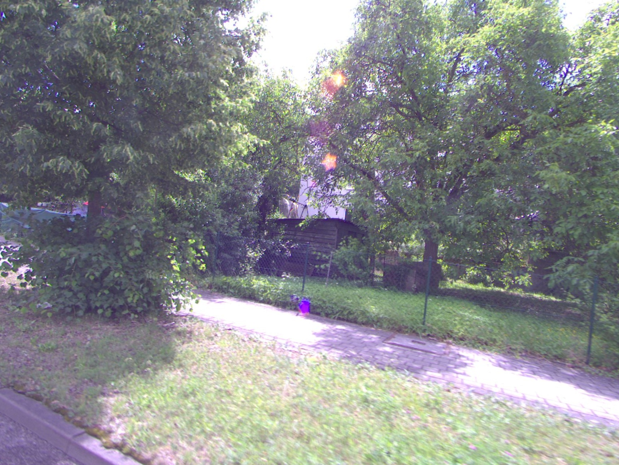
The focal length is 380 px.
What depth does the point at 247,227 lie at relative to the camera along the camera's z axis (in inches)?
542

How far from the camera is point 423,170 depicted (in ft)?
35.7

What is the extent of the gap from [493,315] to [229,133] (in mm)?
6686

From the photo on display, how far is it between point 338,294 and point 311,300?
3.51 ft

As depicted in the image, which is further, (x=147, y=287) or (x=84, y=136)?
(x=147, y=287)

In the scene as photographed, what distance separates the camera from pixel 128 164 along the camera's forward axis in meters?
5.03

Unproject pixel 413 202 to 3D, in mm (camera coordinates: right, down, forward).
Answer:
(2668, -727, 9863)

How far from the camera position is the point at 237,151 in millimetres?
5621

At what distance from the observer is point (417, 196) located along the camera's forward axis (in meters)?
9.62

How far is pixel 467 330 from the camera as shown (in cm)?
638

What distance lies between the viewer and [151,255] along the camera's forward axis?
18.3 ft

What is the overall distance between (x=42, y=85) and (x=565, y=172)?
9050 millimetres

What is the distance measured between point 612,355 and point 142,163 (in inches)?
289

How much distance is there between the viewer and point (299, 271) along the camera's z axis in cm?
1496

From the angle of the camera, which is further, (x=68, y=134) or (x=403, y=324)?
(x=403, y=324)

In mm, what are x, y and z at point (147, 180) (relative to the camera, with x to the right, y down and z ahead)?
(-2382, -733, 5574)

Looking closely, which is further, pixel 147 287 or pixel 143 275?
pixel 147 287

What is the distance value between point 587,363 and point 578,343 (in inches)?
23.2

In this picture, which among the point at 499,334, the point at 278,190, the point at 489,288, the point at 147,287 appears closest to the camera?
the point at 147,287

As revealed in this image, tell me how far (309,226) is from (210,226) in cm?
483

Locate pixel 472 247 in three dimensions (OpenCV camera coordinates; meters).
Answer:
(4.03, 0.36, 9.51)

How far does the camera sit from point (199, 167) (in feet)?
17.4

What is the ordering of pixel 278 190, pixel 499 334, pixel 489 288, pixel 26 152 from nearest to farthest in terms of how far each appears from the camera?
pixel 26 152 < pixel 499 334 < pixel 278 190 < pixel 489 288
